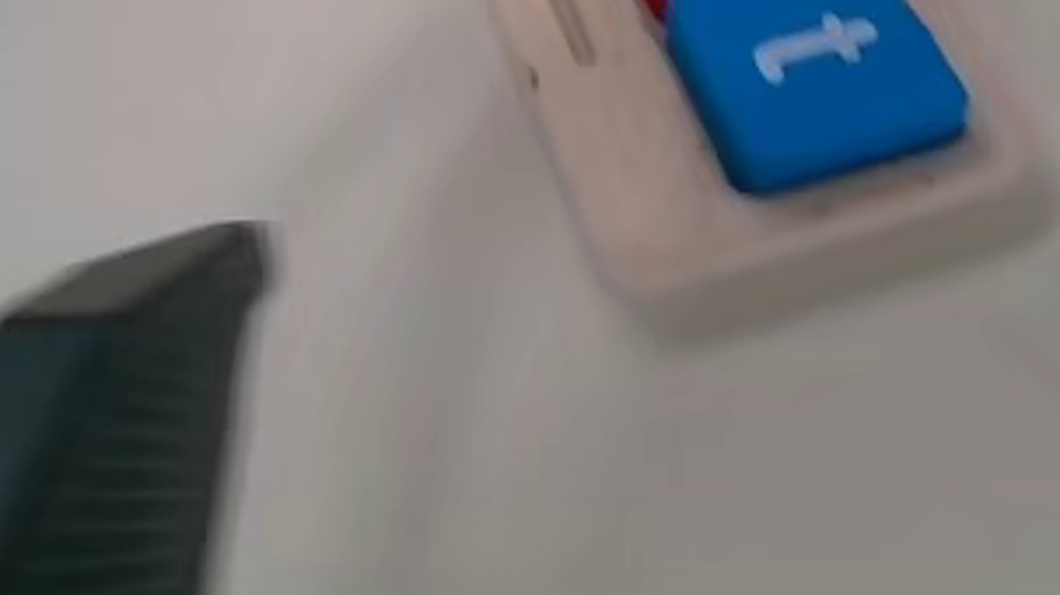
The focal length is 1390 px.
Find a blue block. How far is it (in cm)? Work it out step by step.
Position in the image: (806, 61)
Edge pixels: (693, 99), (924, 30)
Span in pixels = √((924 - 693)² + (99 - 30)²) = 241 px
Physical span ≈ 3.3 cm
Depth = focal length × physical span / span in pixels = 1390 × 3.3 / 241 = 19.0 cm
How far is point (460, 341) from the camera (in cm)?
16.4
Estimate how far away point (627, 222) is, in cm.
17.4
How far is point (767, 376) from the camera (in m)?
0.162
